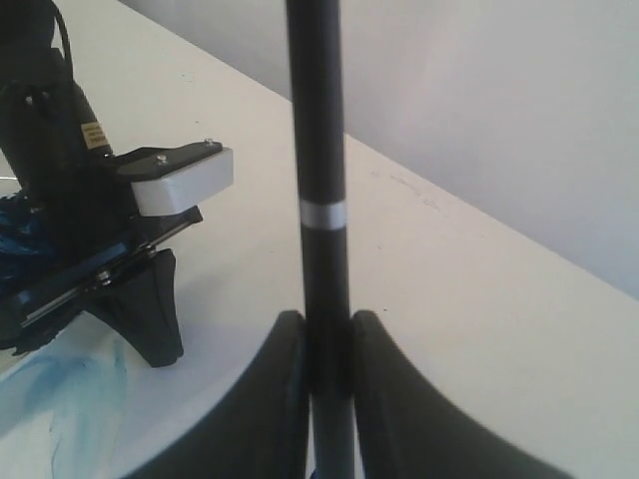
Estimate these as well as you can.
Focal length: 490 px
What's the depth to the surface at (x=116, y=203)?

Estimated at 29.6 cm.

Need depth of the surface at (x=472, y=43) from the camera.

Approximately 54.8 cm.

How far does the surface at (x=504, y=312) lie from the point of view of this shot?

Roughly 43.3 cm from the viewpoint.

Find the depth of the surface at (x=554, y=234).

Maybe 56.2 cm.

Could you estimate how far the surface at (x=460, y=314) is from the camera?

The depth is 42.5 cm.

Given the surface at (x=499, y=89) and the surface at (x=429, y=314), return the one closer to the camera.

That's the surface at (x=429, y=314).

